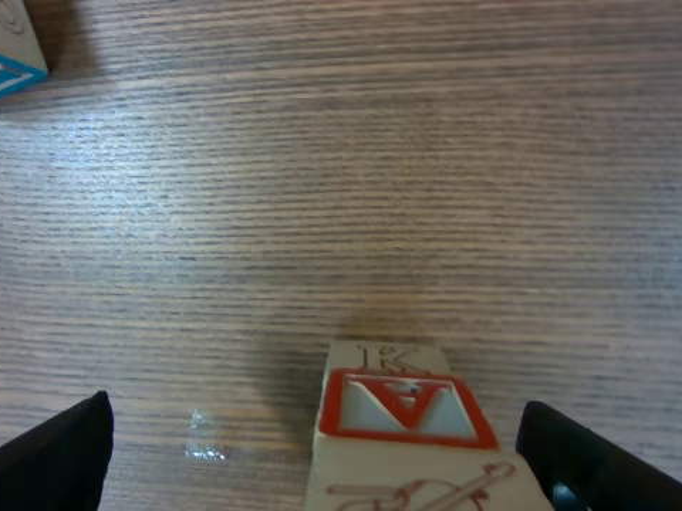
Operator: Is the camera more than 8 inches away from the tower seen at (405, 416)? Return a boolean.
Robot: false
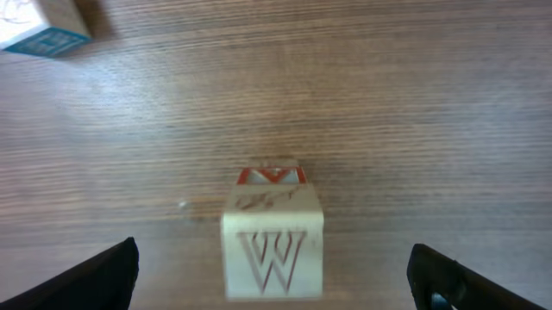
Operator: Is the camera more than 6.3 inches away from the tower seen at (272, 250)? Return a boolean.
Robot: false
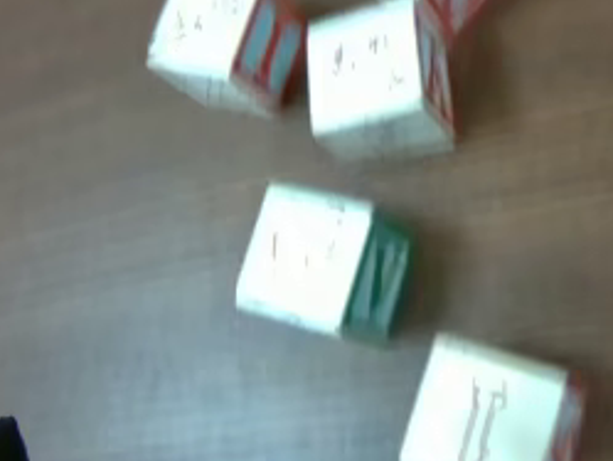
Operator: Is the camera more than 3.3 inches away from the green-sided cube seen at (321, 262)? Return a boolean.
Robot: true
